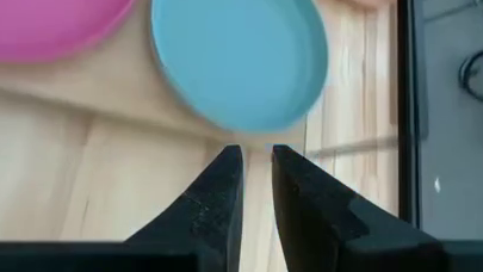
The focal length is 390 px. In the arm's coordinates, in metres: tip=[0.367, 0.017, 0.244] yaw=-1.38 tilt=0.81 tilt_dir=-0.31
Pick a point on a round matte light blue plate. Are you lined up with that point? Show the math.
Round matte light blue plate: pixel (239, 29)
Spot straight below the gripper: (99, 201)
Error right in the image ≈ 0.102 m
Error up in the image ≈ 0.158 m
Image right, in the arm's axes = (cos(yaw), sin(yaw)) = (cos(-1.38), sin(-1.38)) = (0.190, -0.982)
Image up, in the arm's axes = (-sin(yaw), cos(yaw)) = (0.982, 0.190)
Move = error right × image right + error up × image up = 0.102 × (0.190, -0.982) + 0.158 × (0.982, 0.190) = (0.175, -0.070) m
Goal = tip + move = (0.367, 0.017) + (0.175, -0.070) = (0.542, -0.053) m
Length of the move = √(0.175² + (-0.070)²) = 0.188 m
Lined up (within 0.02 m)? 0.188 ≥ 0.02, so no
